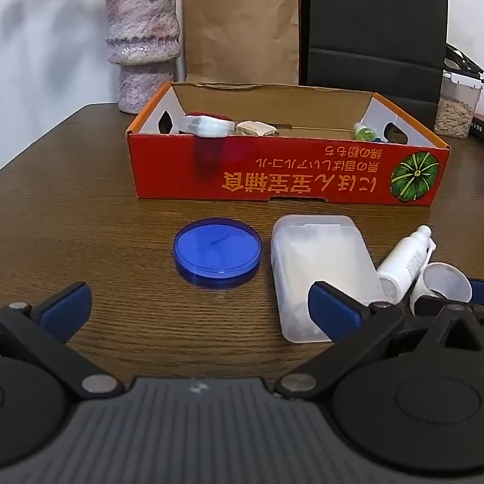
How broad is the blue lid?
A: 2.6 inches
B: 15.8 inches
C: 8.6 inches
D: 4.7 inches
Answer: A
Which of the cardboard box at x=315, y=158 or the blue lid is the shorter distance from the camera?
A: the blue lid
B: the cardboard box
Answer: A
